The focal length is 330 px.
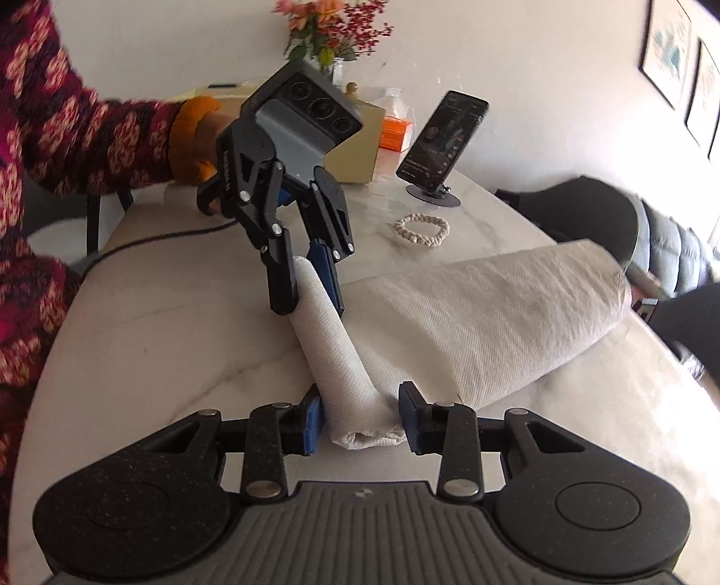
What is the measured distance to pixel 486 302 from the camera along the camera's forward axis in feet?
0.767

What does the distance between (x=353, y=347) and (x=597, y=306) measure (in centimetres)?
21.7

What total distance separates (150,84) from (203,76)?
0.150 metres

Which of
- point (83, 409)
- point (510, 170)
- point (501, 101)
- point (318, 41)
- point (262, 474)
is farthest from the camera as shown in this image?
point (510, 170)

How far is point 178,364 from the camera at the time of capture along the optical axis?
17.5 cm

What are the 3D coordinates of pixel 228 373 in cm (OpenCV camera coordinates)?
(-7.7, 3.5, 18.0)

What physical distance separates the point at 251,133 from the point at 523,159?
1.156 m

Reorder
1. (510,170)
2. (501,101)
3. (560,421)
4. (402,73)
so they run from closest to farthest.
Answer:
(560,421) < (402,73) < (501,101) < (510,170)

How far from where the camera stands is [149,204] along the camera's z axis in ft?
1.094

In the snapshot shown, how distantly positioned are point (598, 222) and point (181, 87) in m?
1.309

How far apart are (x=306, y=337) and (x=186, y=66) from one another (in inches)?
34.02

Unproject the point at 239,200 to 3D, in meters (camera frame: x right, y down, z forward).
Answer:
(-0.071, -0.064, 0.177)

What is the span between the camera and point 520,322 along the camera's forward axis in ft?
0.713

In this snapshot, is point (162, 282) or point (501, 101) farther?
point (501, 101)

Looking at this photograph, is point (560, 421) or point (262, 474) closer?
point (262, 474)

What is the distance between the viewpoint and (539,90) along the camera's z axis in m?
0.862

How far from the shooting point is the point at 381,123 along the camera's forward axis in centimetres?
40.6

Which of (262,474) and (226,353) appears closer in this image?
(262,474)

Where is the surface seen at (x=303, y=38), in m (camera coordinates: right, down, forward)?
(-0.131, -0.606, 0.559)

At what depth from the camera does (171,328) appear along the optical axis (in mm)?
195

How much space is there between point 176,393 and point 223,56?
85.6 cm

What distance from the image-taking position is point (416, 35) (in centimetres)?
68.8

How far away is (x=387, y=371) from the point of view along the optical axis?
181 millimetres
